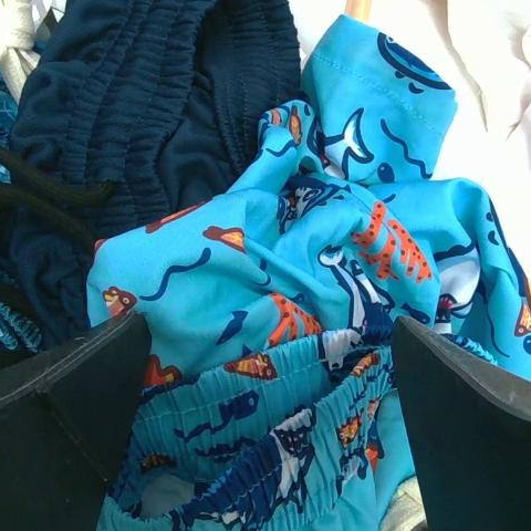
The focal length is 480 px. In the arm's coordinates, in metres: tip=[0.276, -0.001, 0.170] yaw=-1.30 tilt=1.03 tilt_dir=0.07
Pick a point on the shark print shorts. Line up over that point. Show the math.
Shark print shorts: at (271, 279)
Spot straight below the gripper: (256, 324)
Offset right in the image ~ 0.006 m
Offset up in the image ~ 0.016 m
Image right, in the arm's axes = (cos(yaw), sin(yaw)) = (cos(-1.30), sin(-1.30)) = (0.267, -0.964)
Image up, in the arm's axes = (-sin(yaw), cos(yaw)) = (0.964, 0.267)
Move = offset right * image right + offset up * image up = 0.006 * (0.267, -0.964) + 0.016 * (0.964, 0.267) = (0.017, -0.002) m
Goal = tip + move = (0.276, -0.001) + (0.017, -0.002) = (0.293, -0.003) m
Length of the move = sqrt(0.017**2 + (-0.002)**2) = 0.017 m
Lined up before the move (within 0.02 m)? 0.017 < 0.02, so yes
